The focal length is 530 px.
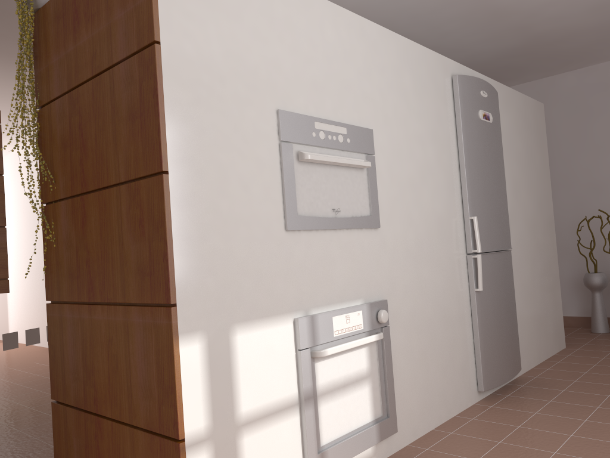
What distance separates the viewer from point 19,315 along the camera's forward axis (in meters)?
6.87

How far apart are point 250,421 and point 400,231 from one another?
3.95 ft

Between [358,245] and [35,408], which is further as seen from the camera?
[35,408]

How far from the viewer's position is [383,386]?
2.33 m

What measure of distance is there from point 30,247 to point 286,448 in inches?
230

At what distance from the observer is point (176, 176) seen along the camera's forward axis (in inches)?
64.0

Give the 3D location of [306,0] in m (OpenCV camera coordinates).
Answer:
(0.01, -0.93, 2.16)

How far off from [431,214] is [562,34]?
8.02ft

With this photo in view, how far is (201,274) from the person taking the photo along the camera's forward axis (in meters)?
1.67

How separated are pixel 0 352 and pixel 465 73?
5.93 metres

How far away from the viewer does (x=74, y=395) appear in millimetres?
2012

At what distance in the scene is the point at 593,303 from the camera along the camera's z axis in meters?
4.82

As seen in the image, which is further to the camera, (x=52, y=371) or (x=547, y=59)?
(x=547, y=59)

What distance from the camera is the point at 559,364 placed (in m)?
3.74

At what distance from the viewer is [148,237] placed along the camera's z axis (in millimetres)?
1651

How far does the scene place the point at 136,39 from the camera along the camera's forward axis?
5.49ft

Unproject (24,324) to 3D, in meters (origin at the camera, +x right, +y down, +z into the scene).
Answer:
(-3.61, 1.23, 6.78)

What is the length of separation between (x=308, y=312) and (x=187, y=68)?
3.21ft

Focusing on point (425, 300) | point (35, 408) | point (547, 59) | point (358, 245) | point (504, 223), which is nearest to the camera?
point (358, 245)

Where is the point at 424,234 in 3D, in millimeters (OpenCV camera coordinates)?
(617, 26, 2728)

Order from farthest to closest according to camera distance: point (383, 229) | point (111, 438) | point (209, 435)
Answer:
point (383, 229) → point (111, 438) → point (209, 435)

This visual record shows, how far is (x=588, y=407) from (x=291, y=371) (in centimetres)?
183

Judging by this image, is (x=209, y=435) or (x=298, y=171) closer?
(x=209, y=435)
